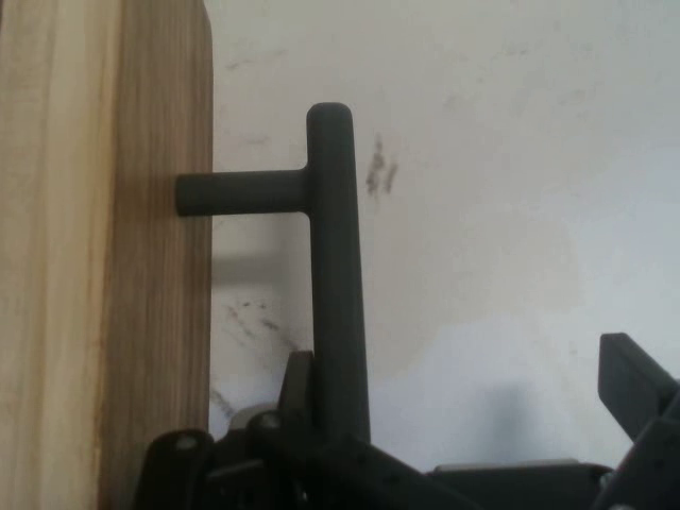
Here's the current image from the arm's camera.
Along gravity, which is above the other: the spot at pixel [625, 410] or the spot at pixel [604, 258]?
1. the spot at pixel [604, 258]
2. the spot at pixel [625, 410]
2. the spot at pixel [625, 410]
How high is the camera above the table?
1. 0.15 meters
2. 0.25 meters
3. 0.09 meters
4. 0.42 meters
2. 0.25 meters
